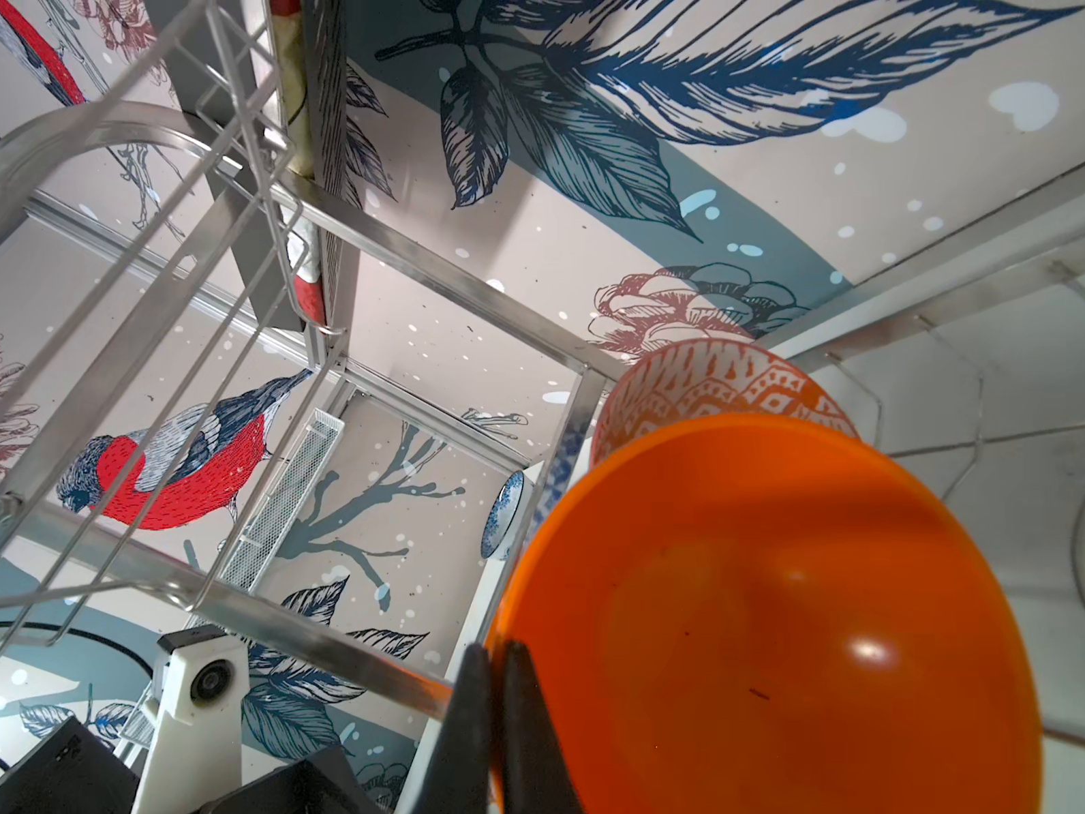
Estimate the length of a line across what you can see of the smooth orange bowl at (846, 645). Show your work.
Physical size ≈ 10.5 cm
Opposite edges: (498, 616), (1011, 616)
Apparent size = 1011 − 498 = 513 px
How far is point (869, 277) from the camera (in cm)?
31.9
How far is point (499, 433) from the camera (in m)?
0.844
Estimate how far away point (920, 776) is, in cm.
10.2
